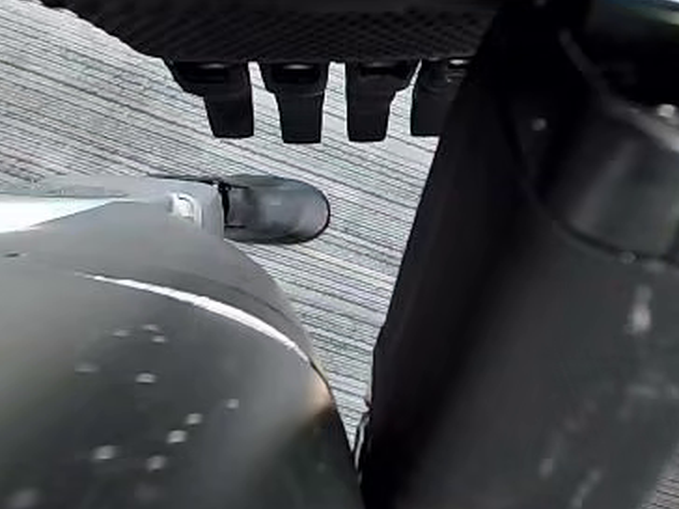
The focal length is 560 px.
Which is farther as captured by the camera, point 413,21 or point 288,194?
point 288,194

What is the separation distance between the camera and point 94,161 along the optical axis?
55.3 centimetres

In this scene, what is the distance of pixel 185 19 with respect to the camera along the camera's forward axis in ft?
0.230

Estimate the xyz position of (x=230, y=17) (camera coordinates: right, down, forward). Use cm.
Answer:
(-1.4, -3.0, 6.9)

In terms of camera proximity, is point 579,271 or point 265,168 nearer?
point 579,271

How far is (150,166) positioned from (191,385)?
0.519 m

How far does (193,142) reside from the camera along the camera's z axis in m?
0.560

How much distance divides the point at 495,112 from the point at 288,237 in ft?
1.691

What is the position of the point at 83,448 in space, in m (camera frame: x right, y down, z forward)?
(-0.028, 0.021, 0.064)

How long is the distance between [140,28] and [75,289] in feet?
0.153

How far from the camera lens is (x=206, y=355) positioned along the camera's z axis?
0.087m

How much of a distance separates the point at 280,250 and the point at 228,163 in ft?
0.338

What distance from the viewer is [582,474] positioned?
0.056m

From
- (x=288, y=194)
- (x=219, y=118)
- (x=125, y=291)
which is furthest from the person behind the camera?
(x=288, y=194)

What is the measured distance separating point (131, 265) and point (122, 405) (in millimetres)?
67

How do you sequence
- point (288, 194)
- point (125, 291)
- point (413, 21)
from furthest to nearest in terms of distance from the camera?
1. point (288, 194)
2. point (125, 291)
3. point (413, 21)

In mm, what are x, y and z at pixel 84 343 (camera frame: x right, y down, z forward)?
(-36, 13, 82)

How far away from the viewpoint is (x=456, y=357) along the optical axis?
55mm

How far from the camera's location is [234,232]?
0.530 meters

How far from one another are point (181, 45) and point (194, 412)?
5.1 centimetres

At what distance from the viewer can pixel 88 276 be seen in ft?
0.347

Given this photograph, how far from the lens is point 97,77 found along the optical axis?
0.548 metres

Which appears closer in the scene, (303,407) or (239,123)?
(303,407)
